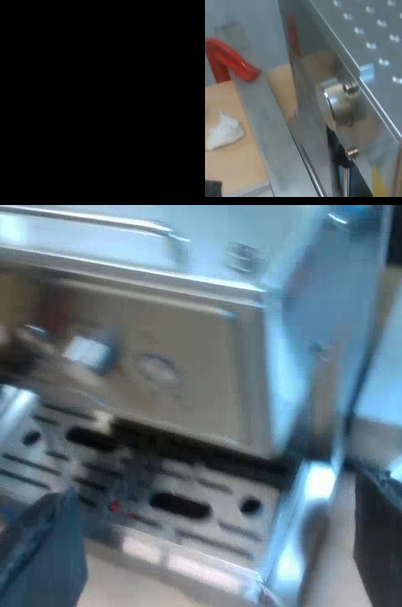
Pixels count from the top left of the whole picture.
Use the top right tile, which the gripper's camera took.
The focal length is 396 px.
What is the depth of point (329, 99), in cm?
28.6
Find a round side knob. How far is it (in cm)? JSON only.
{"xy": [337, 101], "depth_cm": 28.5}
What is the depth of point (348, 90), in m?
0.272
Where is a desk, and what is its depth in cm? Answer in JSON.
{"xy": [209, 163], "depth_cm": 60.9}
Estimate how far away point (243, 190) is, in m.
0.543
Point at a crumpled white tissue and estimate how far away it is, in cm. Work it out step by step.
Position in the image: (224, 130)
Endpoints: (216, 149), (235, 118)
Size in the image = √((235 - 216)² + (149 - 118)²) = 36 px
Real size ≈ 5.7 cm
Depth = focal length × real size / size in the image = 396 × 5.7 / 36 = 62.7 cm
